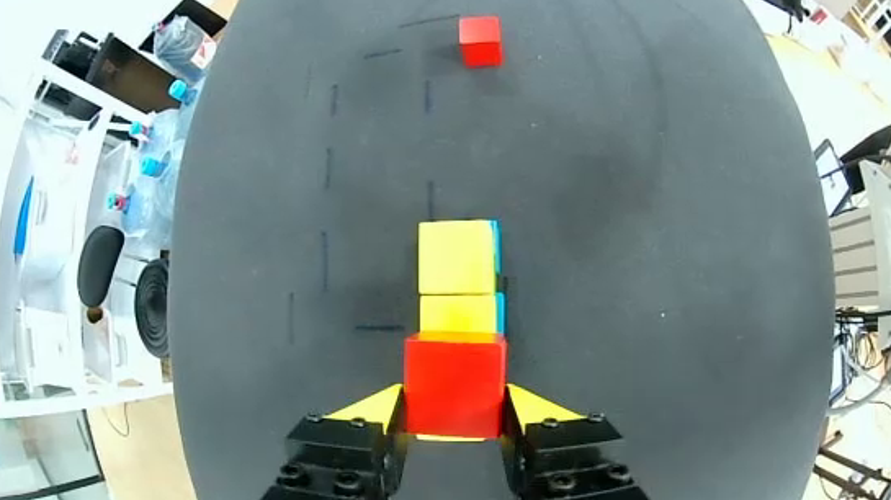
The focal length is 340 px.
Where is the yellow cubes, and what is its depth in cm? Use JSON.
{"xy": [456, 257], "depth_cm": 14.2}
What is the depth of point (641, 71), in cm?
22.6
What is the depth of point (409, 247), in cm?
23.9
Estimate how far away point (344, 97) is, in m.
0.27
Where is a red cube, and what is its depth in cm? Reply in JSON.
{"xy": [453, 383], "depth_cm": 10.8}
